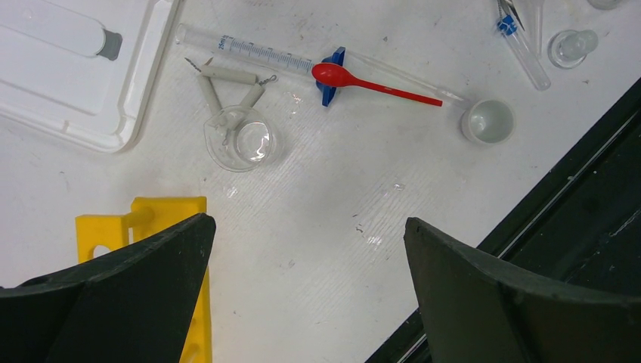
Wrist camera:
For a grab at the centre of this view, which way should the robot correct to get the test tube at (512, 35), right or left? Right.
Which way should the test tube slide to reach the nearer side edge of the photo, right or left? Right.
